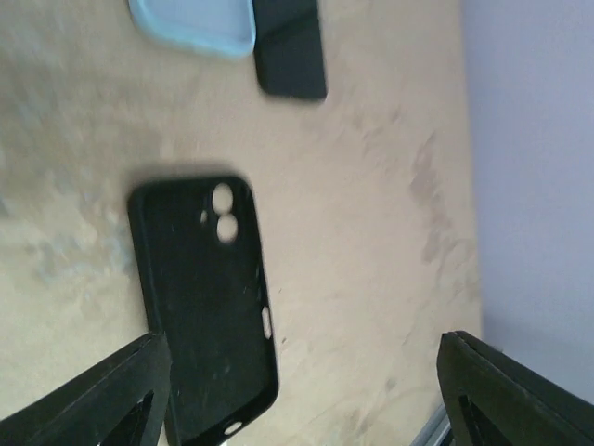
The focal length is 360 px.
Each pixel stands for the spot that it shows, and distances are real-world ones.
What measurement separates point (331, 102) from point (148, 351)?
0.881 ft

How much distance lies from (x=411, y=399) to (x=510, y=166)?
17.07 inches

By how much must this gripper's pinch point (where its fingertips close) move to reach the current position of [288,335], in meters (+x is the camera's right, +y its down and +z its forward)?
(-0.009, 0.046, 0.166)

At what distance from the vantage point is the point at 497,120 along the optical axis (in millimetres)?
620

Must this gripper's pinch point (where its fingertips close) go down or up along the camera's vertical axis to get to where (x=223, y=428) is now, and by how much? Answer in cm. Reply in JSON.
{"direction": "down", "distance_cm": 8.7}

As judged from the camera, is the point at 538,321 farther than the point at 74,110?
Yes

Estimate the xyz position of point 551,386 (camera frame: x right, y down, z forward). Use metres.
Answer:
(0.044, 0.028, 0.062)

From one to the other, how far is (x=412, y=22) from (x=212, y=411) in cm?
46.1

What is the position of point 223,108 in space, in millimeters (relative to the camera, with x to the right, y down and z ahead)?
(-47, -72, 224)

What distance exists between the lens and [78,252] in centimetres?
16.2

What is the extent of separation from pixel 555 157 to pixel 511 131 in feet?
0.26

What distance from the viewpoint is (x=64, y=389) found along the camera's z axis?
0.06 meters

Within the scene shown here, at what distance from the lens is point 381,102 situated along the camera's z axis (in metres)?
0.37

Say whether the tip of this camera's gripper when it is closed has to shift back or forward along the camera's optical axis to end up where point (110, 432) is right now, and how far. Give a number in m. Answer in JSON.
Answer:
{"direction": "back", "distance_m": 0.023}

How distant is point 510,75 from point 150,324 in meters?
0.67

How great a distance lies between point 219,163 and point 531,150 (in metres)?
0.58

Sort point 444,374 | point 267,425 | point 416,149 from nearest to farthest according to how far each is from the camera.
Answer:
point 444,374, point 267,425, point 416,149

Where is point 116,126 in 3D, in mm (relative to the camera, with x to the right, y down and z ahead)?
(-89, -48, 176)

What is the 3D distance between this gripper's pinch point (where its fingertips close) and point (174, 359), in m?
0.12

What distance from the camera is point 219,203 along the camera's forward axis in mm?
219

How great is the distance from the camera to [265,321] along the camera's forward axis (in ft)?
0.79

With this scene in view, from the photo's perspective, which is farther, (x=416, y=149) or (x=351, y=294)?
(x=416, y=149)

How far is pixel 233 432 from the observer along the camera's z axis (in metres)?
0.22

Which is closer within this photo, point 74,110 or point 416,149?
point 74,110

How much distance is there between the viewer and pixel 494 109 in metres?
0.62

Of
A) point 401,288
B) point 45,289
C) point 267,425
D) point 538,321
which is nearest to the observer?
point 45,289

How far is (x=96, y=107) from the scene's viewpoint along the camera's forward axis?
0.17 metres
